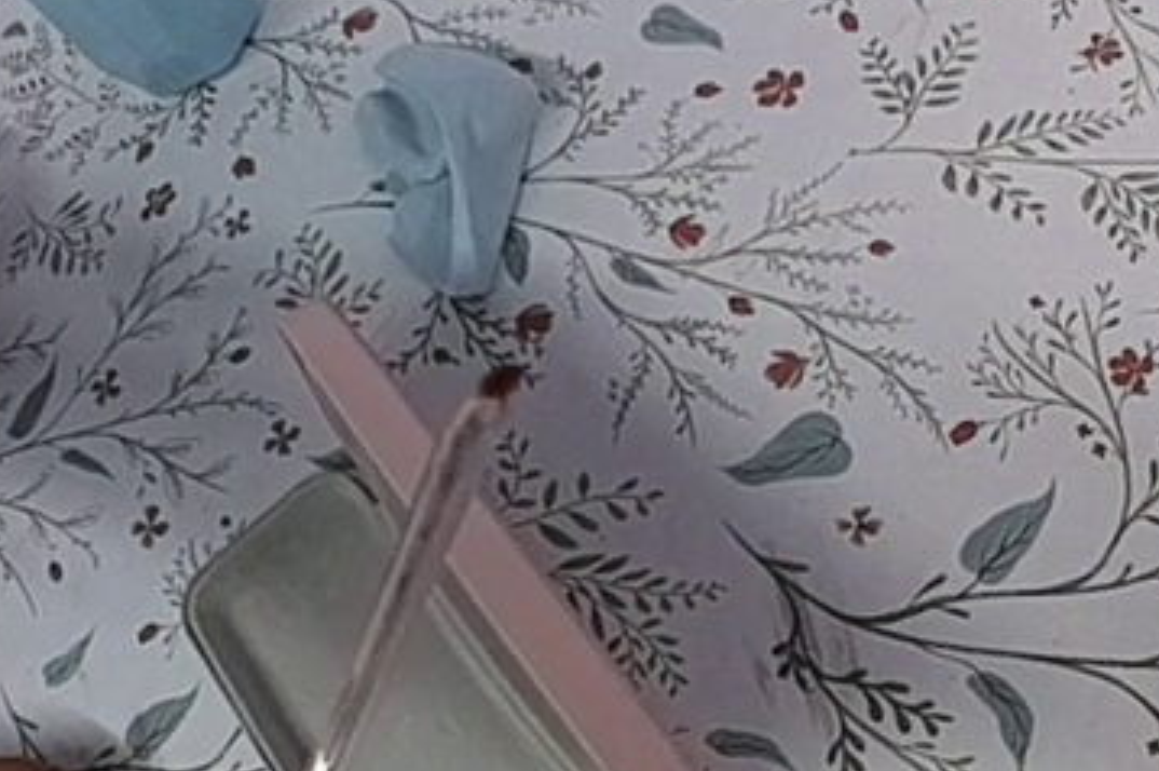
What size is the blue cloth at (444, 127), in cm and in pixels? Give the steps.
Actual size ≈ 7.2 cm
Edges: (406, 263), (466, 51)
Apparent size = sqrt((466 - 406)^2 + (263 - 51)^2) = 220 px
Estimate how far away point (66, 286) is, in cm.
40.4
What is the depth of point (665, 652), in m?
0.280
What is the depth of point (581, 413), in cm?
31.4
